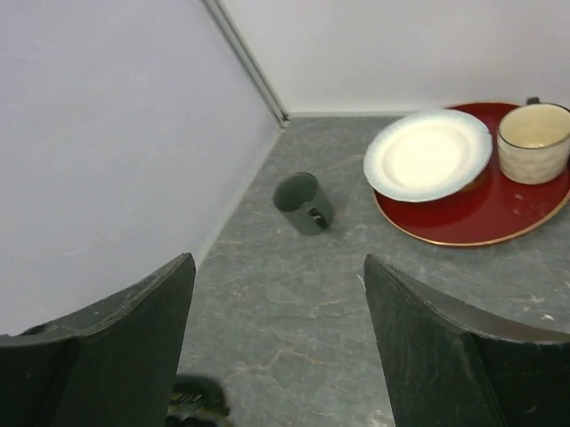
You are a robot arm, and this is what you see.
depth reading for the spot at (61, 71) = 22.3 inches
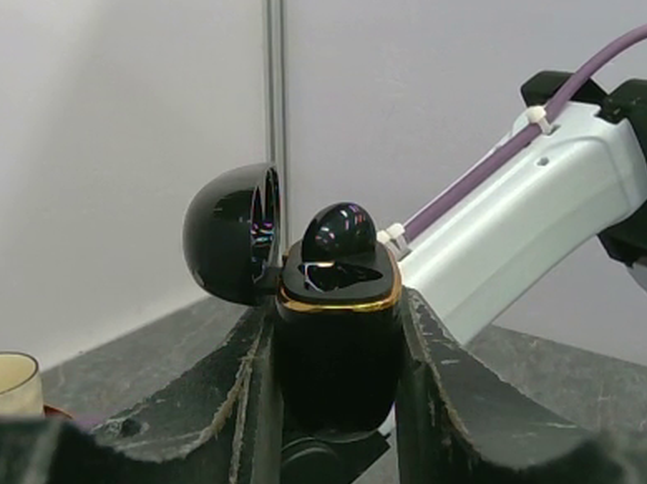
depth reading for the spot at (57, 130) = 31.6 inches
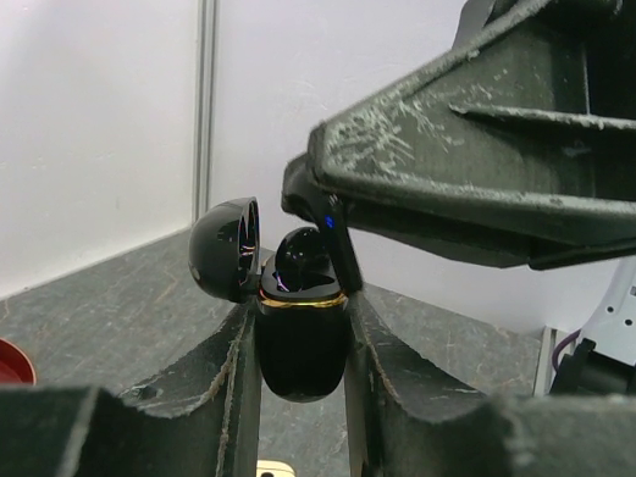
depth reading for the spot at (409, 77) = 4.1 inches
